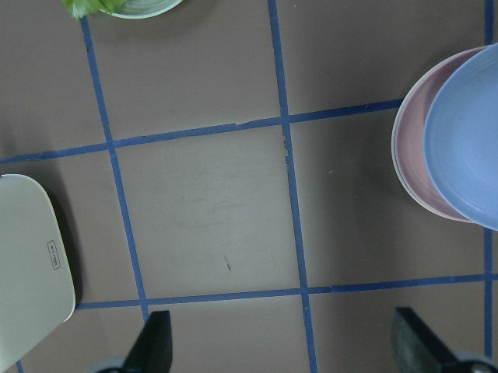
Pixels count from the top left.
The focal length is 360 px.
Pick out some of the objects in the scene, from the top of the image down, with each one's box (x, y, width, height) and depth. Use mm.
- blue plate: [423, 44, 75, 186], 434 mm
- pink bowl: [391, 47, 95, 175], 435 mm

